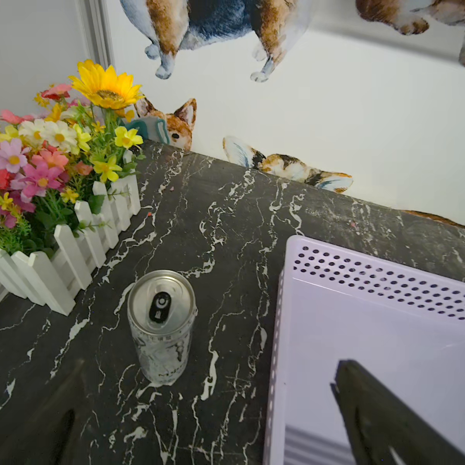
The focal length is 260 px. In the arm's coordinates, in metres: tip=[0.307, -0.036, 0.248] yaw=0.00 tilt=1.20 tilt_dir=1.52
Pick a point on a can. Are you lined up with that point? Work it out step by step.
Can: at (162, 309)
Where the gripper would land, going straight down: (183, 439)
Offset right in the image ~ -0.029 m
Offset up in the image ~ 0.067 m
Image right, in the arm's axes = (cos(yaw), sin(yaw)) = (cos(0.00), sin(0.00)) = (1.000, 0.000)
Image up, in the arm's axes = (-sin(yaw), cos(yaw)) = (0.000, 1.000)
Move = offset right * image right + offset up * image up = -0.029 * (1.000, 0.000) + 0.067 * (0.000, 1.000) = (-0.029, 0.067) m
Target = tip + move = (0.307, -0.036) + (-0.029, 0.067) = (0.278, 0.031) m
Distance to move = sqrt((-0.029)**2 + 0.067**2) = 0.073 m
Lined up (within 0.02 m)? 0.073 >= 0.02, so no
